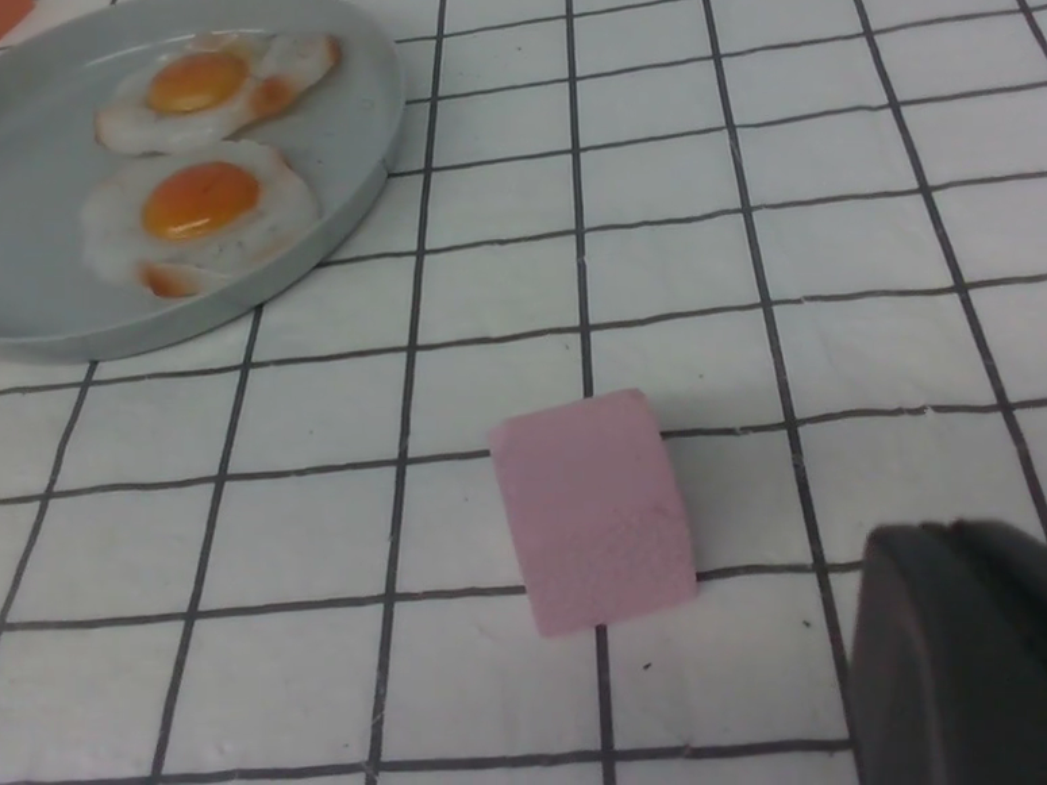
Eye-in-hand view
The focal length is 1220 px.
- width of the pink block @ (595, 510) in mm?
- 35 mm.
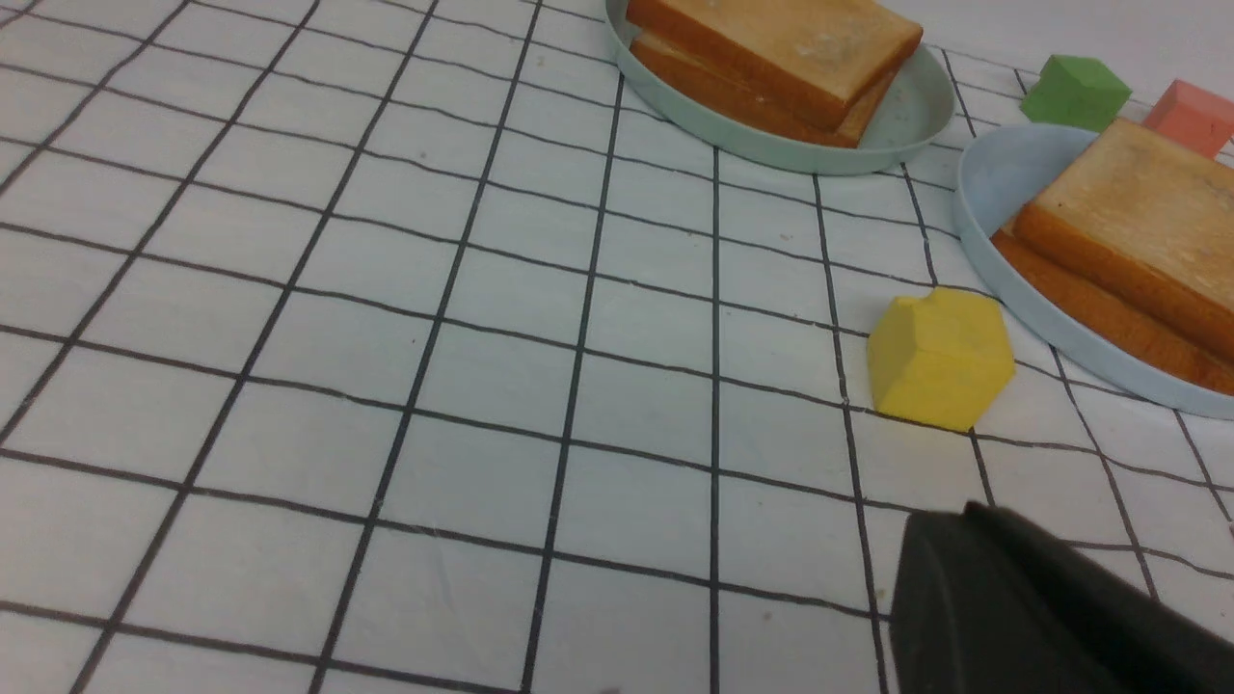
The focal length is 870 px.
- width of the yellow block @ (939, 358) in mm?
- 57 mm.
